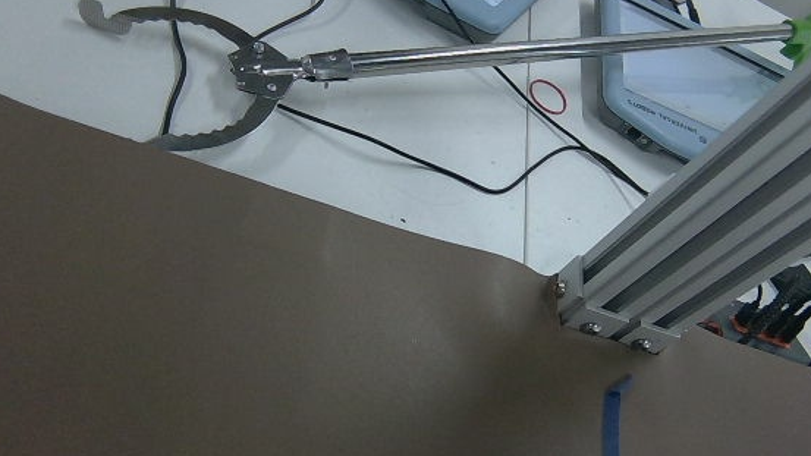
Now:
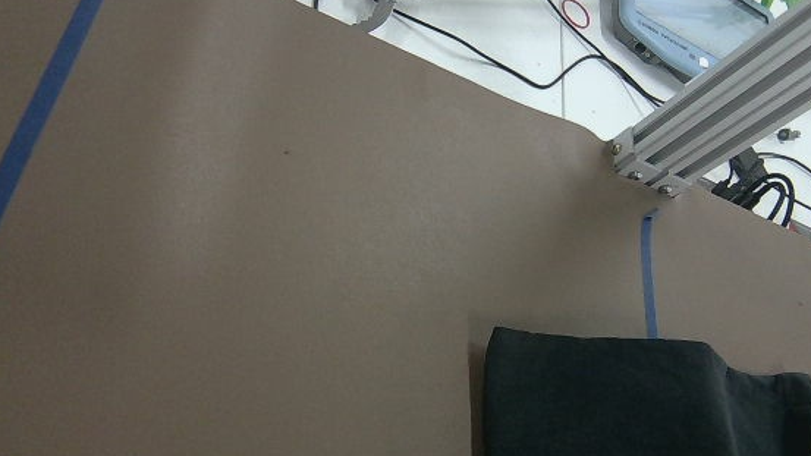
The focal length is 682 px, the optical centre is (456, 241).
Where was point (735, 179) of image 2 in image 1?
[768, 298]
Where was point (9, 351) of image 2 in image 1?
out of view
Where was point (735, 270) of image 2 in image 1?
out of view
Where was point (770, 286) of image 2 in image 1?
out of view
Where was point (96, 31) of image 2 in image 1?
out of view
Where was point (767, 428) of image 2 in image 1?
out of view
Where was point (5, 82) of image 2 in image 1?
out of view
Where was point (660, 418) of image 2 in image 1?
out of view
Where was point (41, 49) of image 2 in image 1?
out of view
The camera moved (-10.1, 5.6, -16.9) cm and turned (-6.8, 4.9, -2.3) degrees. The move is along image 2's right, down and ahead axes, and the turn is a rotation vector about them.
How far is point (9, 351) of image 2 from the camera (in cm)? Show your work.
Match in image 1: out of view, so can't triangulate
Estimated depth ≈ 28.3 cm
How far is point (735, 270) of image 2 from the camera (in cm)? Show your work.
Match in image 1: out of view, so can't triangulate
Estimated depth ≈ 56.8 cm
